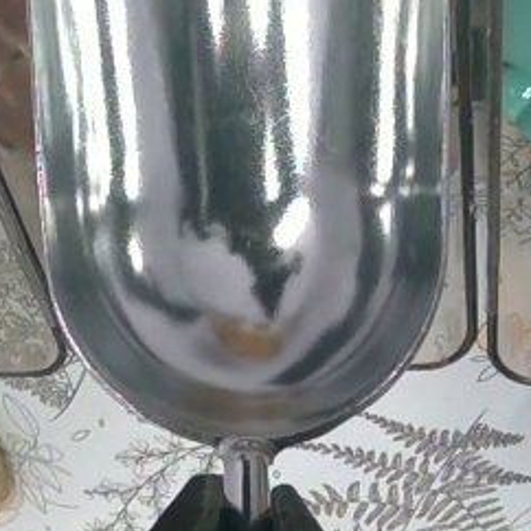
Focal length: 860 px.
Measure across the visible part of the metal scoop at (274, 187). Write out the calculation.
Actual span: about 5.2 cm
Endpoints: (42, 187), (444, 187)
Apparent span = 444 - 42 = 402 px
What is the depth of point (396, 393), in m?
0.25
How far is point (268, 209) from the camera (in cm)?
10.8
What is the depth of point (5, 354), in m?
0.27
